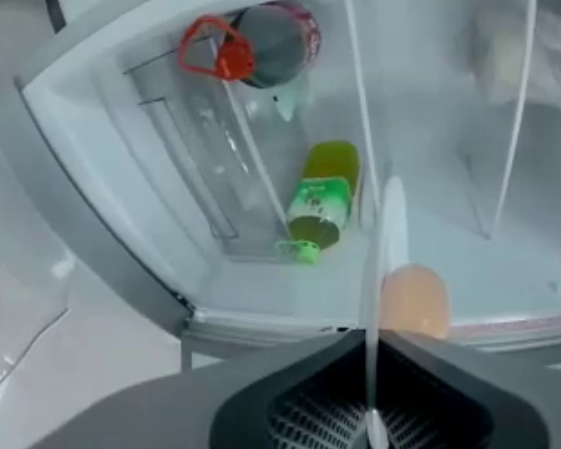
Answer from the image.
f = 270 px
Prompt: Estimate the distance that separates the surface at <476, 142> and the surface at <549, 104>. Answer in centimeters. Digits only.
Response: 24.4

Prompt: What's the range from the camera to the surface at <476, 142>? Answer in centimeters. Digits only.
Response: 52.0

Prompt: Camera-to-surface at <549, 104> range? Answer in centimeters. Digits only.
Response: 27.8

